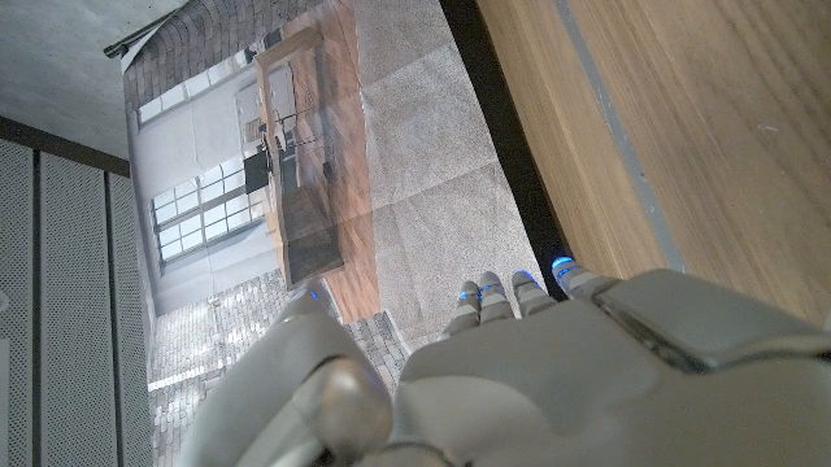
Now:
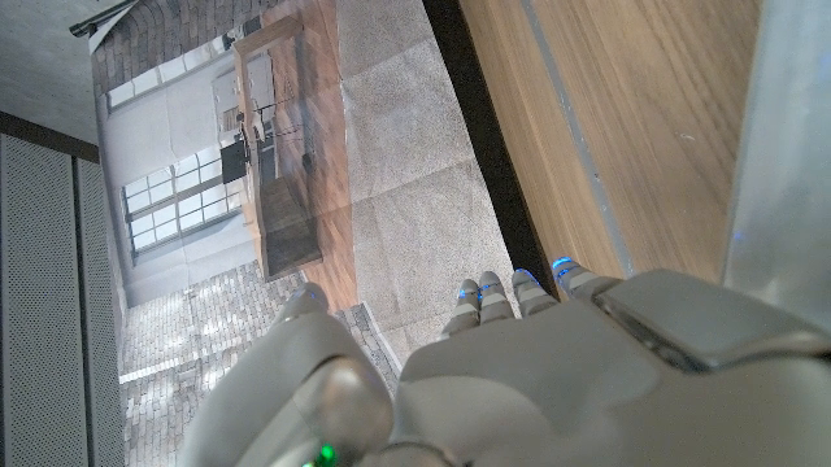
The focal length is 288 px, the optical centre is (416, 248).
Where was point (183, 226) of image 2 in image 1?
[208, 236]
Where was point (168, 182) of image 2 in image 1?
[193, 193]
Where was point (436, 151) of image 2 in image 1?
[458, 155]
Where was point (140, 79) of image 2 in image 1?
[168, 95]
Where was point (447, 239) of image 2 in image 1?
[471, 245]
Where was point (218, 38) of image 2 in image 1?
[241, 52]
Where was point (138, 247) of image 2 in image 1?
[165, 257]
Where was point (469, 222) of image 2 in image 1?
[493, 227]
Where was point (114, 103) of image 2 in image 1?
[144, 118]
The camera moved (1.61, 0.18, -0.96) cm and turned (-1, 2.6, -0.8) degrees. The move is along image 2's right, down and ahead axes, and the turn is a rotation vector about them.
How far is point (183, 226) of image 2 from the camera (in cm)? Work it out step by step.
Match in image 1: (208, 236)
Lens distortion: small
Corrected for the turn = (208, 236) rotated by (1, -2.6, 0.8) degrees = (187, 227)
Disparity in x = 187 - 183 = 4 px, too small to triangulate
Depth ≈ 59.3 cm
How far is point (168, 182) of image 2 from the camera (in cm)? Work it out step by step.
Match in image 1: (193, 193)
Lens distortion: small
Corrected for the turn = (193, 193) rotated by (1, -2.6, 0.8) degrees = (171, 182)
Disparity in x = 171 - 168 = 3 px, too small to triangulate
Depth ≈ 61.8 cm
